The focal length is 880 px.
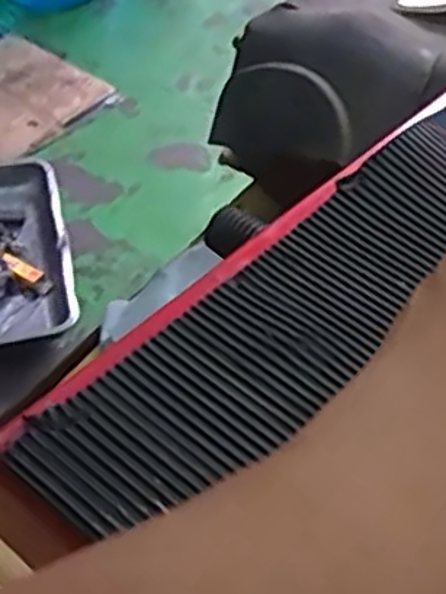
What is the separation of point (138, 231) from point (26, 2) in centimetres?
78.6

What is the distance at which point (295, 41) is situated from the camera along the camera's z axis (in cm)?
40.2

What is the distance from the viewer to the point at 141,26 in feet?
6.185

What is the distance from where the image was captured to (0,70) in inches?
67.24

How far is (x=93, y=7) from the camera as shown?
1.922 m

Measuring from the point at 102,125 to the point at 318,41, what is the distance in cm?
126.7

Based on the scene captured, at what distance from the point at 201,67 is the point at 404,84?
1.455m

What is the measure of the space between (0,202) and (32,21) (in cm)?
67.9

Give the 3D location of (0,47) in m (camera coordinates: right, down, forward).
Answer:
(-0.453, -0.509, 1.757)

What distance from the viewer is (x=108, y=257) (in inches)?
54.32

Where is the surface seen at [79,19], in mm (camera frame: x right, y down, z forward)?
(-319, -614, 1921)

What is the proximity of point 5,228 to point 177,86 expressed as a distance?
54.7 centimetres

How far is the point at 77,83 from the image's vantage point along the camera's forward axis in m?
1.679

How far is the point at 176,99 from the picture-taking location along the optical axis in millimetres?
1723

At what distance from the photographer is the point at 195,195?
1510 mm

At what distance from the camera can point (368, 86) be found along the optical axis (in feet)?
1.248

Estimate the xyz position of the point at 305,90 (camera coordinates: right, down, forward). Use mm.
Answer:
(35, -90, 387)

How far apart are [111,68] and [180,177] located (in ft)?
1.325
